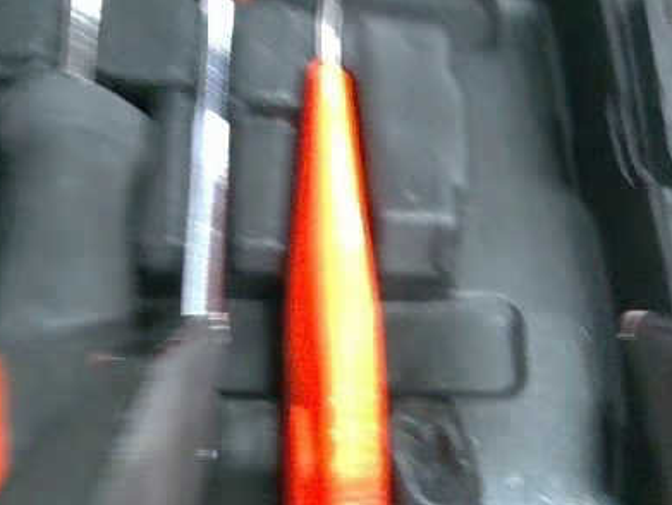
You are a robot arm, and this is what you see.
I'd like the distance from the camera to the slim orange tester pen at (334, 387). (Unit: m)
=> 0.10 meters.
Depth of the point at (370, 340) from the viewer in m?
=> 0.11 meters.
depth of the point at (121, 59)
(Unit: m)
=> 0.12 meters.
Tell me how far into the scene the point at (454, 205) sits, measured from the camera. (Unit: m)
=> 0.12 meters.
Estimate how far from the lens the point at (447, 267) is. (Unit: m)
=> 0.12 meters.
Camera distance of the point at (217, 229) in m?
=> 0.11 meters.
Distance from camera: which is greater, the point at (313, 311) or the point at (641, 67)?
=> The point at (641, 67).
